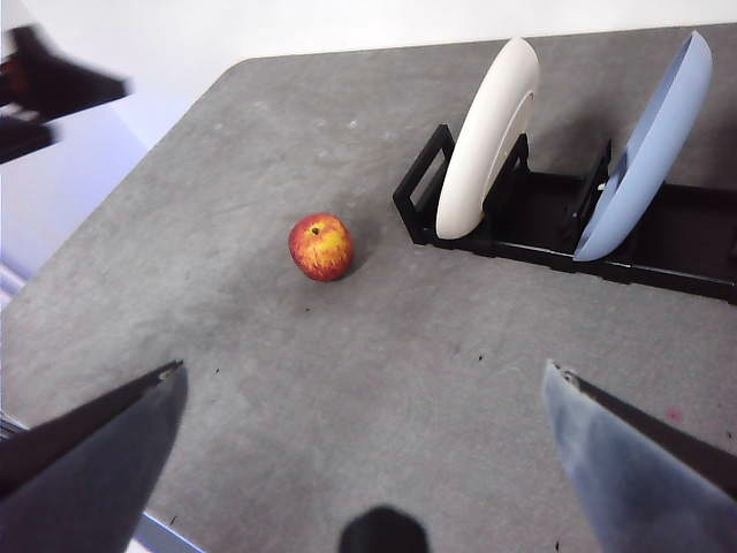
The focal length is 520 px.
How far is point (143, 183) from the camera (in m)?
0.912
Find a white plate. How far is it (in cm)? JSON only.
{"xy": [489, 138], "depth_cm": 42.3}
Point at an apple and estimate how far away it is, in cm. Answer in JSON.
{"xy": [320, 244], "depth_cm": 56.6}
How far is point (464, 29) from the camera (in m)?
0.808
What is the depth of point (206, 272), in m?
0.703
